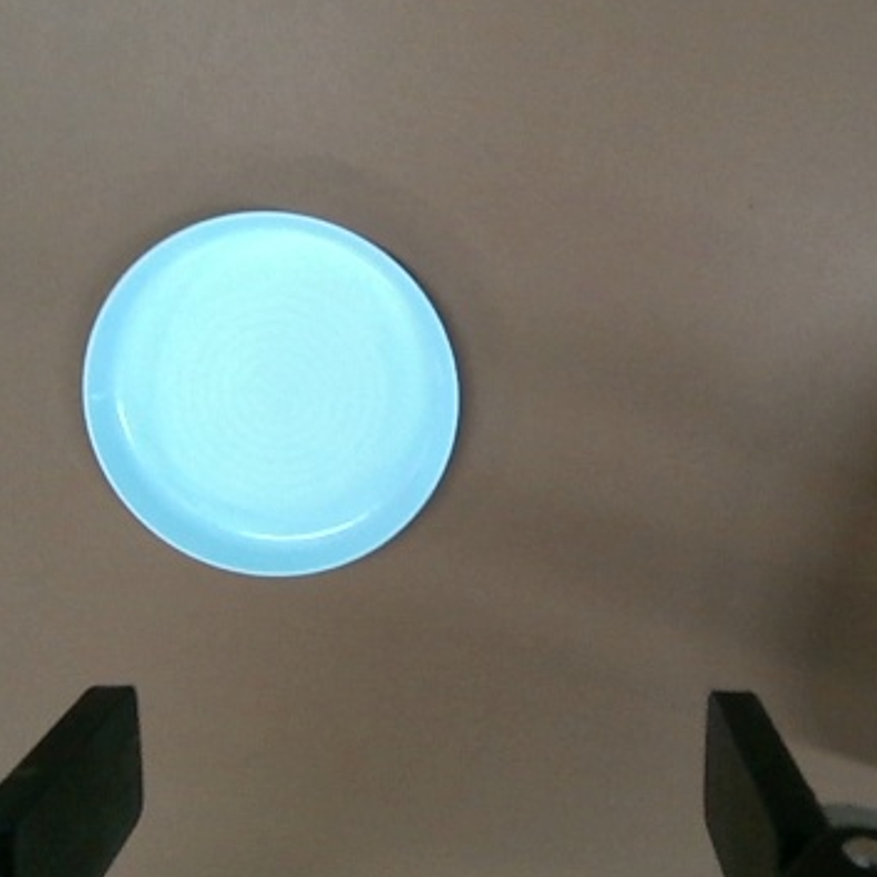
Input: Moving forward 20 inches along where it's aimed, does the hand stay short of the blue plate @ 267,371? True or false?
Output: false
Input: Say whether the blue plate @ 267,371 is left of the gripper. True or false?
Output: true
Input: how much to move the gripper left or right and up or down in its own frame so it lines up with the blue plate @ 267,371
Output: left: 4.0 inches, then up: 1.5 inches
